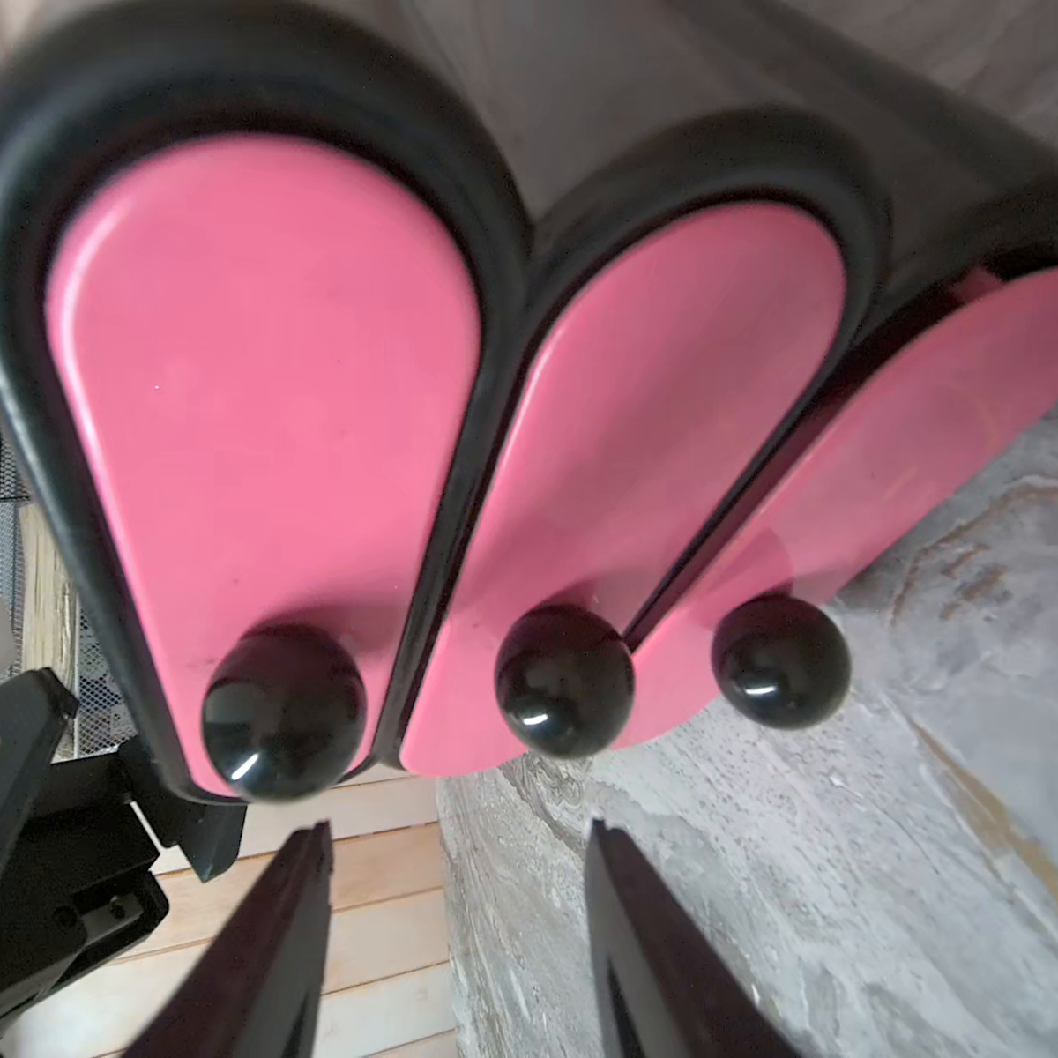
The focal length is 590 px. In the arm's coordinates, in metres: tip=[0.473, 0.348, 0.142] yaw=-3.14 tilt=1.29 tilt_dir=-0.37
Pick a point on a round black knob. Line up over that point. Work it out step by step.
Round black knob: at (287, 699)
Spot straight below the gripper: (1010, 749)
Error right in the picture ≈ -0.022 m
Error up in the picture ≈ 0.019 m
Picture right, in the arm's axes = (cos(yaw), sin(yaw)) = (cos(-3.14), sin(-3.14)) = (-1.000, -0.002)
Picture up, in the arm's axes = (-sin(yaw), cos(yaw)) = (0.002, -1.000)
Move = error right × picture right + error up × picture up = -0.022 × (-1.000, -0.002) + 0.019 × (0.002, -1.000) = (0.022, -0.019) m
Goal = tip + move = (0.473, 0.348) + (0.022, -0.019) = (0.495, 0.329) m
Distance to move = √(0.022² + (-0.019)²) = 0.029 m
Already lined up (within 0.02 m)? 0.029 ≥ 0.02, so no
